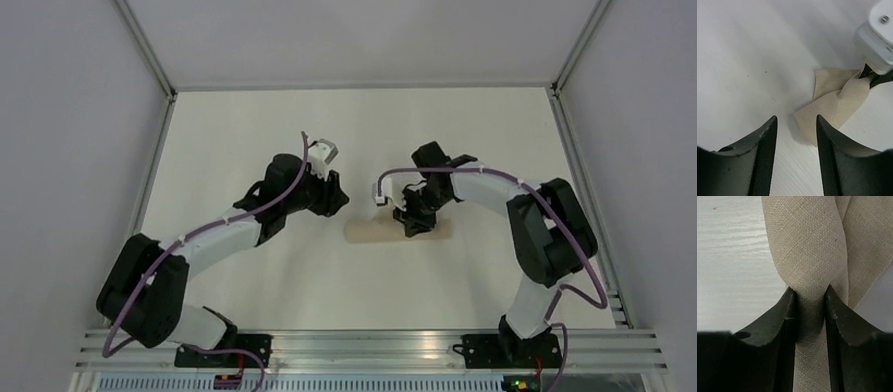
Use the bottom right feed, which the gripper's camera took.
Determine how far the end effector tips are from the napkin located at (x=809, y=205). In centimeters, please. Number only. -> 5.9
